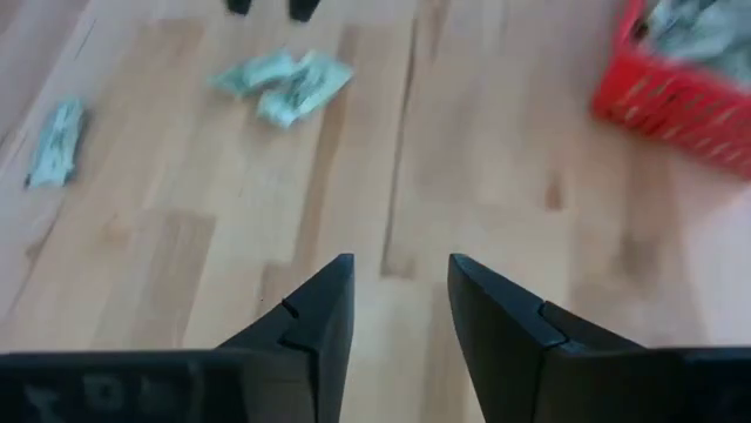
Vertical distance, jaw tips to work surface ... 0.073 m
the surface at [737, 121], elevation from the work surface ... 0.038 m
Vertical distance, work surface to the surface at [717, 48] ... 0.040 m
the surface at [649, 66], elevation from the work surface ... 0.051 m
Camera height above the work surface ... 0.182 m
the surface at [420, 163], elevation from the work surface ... 0.000 m
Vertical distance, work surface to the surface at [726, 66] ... 0.041 m
